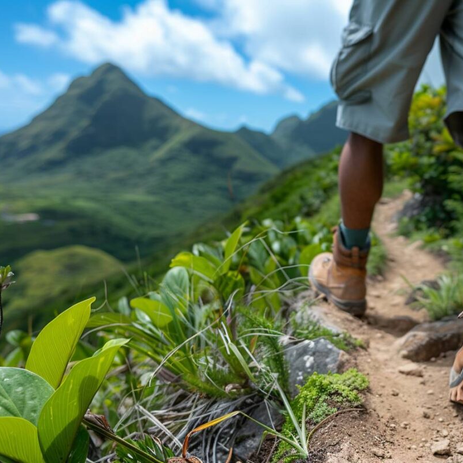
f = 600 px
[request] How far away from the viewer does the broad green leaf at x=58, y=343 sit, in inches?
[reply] Around 28.0 in.
